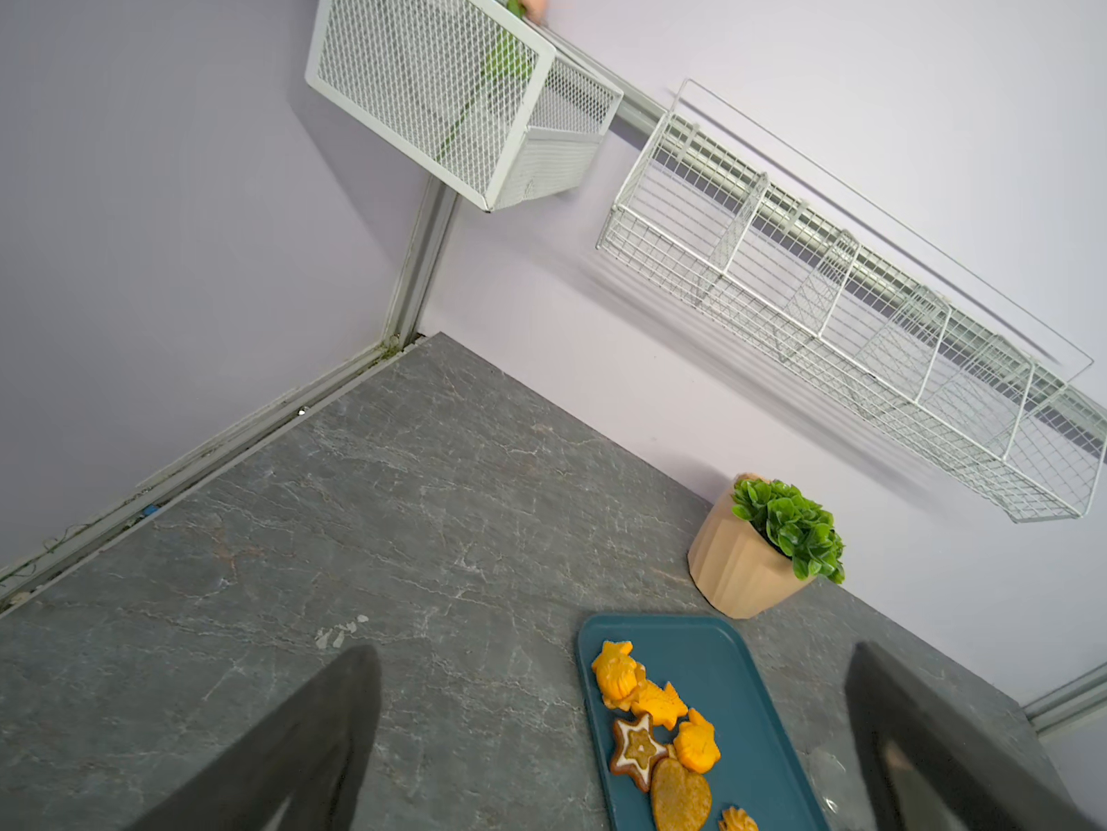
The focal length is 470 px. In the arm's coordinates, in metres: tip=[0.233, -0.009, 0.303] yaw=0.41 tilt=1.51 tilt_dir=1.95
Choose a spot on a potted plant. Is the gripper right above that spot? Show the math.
Potted plant: at (769, 543)
Going straight down, the gripper lands: below the picture
Offset right in the picture: about 0.289 m
Offset up in the picture: about 0.299 m
Picture right, in the arm's axes = (cos(yaw), sin(yaw)) = (cos(0.41), sin(0.41)) = (0.917, 0.399)
Picture up, in the arm's axes = (-sin(yaw), cos(yaw)) = (-0.399, 0.917)
Move = offset right * picture right + offset up * picture up = 0.289 * (0.917, 0.399) + 0.299 * (-0.399, 0.917) = (0.146, 0.389) m
New position = tip + move = (0.233, -0.009) + (0.146, 0.389) = (0.379, 0.380) m
Distance to move = sqrt(0.146^2 + 0.389^2) = 0.415 m
Lined up (within 0.02 m)? 0.415 >= 0.02, so no
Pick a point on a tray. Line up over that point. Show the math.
Tray: at (690, 652)
Going straight down, the gripper lands: below the picture
Offset right in the picture: about 0.263 m
Offset up in the picture: about 0.243 m
Picture right, in the arm's axes = (cos(yaw), sin(yaw)) = (cos(0.41), sin(0.41)) = (0.917, 0.399)
Picture up, in the arm's axes = (-sin(yaw), cos(yaw)) = (-0.399, 0.917)
Move = offset right * picture right + offset up * picture up = 0.263 * (0.917, 0.399) + 0.243 * (-0.399, 0.917) = (0.144, 0.328) m
New position = tip + move = (0.233, -0.009) + (0.144, 0.328) = (0.377, 0.319) m
Distance to move = sqrt(0.144^2 + 0.328^2) = 0.358 m
Lined up before moving (within 0.02 m)? 0.358 >= 0.02, so no
